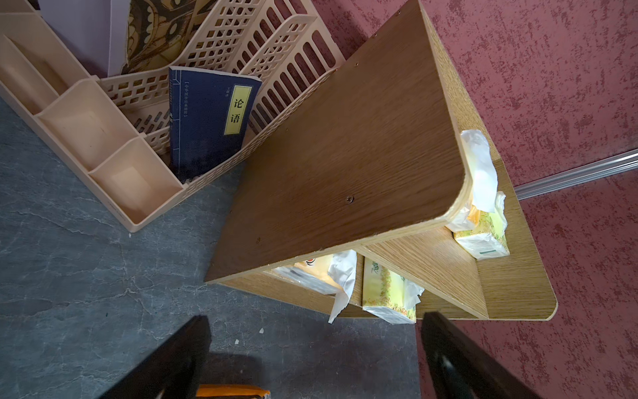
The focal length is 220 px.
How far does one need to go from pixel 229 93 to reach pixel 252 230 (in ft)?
0.666

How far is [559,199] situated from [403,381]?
70.9 cm

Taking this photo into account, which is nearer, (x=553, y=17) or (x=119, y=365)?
(x=119, y=365)

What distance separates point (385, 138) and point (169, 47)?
1.252ft

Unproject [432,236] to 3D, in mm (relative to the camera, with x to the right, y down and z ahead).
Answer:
(143, 44, 275)

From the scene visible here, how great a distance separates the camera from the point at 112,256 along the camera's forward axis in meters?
0.312

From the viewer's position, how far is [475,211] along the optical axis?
11.92 inches

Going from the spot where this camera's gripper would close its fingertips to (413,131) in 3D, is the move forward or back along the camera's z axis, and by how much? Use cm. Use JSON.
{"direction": "forward", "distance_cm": 6.9}

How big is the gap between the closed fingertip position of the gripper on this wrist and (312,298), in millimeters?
422

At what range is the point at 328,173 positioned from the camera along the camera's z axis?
0.227 m

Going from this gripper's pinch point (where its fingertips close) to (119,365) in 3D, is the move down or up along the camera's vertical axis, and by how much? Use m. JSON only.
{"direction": "down", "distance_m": 0.149}

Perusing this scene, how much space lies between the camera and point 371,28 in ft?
1.499

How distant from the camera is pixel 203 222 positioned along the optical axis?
16.04 inches

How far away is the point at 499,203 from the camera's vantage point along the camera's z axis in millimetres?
322

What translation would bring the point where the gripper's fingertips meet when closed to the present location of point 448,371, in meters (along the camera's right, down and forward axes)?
(0.048, 0.009, -0.014)

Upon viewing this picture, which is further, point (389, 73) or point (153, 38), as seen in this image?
point (153, 38)

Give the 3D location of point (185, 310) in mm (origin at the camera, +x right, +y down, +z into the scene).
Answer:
(-205, 164, 349)

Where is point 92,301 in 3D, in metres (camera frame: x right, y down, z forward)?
(-0.287, 0.124, 0.286)

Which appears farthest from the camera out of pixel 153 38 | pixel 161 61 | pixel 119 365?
pixel 161 61

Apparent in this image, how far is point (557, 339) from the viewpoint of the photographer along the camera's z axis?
58.3cm

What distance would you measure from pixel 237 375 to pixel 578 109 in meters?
0.897

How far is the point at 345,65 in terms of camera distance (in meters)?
0.310

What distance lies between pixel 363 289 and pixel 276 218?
212 millimetres

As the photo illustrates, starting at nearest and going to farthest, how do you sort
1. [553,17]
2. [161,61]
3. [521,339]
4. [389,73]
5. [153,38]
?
[389,73] → [153,38] → [161,61] → [553,17] → [521,339]

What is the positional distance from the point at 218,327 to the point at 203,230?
0.155 meters

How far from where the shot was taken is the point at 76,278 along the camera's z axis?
0.927 ft

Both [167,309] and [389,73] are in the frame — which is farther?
[167,309]
